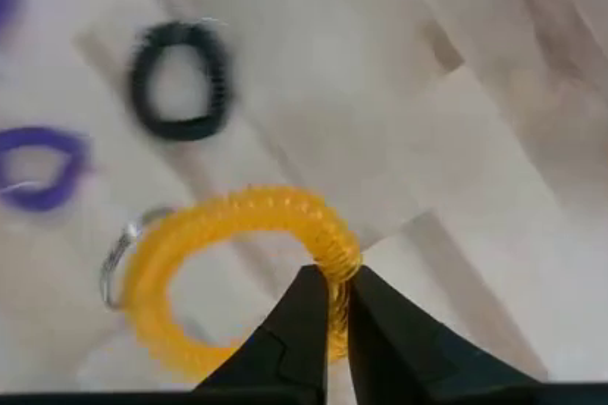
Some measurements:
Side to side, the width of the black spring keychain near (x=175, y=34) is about 1.8 in.
